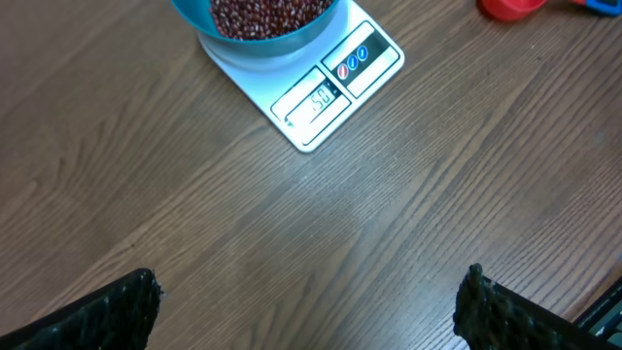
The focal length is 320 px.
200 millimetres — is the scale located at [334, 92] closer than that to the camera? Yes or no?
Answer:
no
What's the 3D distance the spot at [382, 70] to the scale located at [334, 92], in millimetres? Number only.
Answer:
56
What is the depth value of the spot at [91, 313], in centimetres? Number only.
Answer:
6.8
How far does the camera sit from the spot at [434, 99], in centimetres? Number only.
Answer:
34.3
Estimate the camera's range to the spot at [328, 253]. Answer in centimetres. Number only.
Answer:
33.0
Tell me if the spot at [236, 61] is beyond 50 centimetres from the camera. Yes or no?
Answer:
no
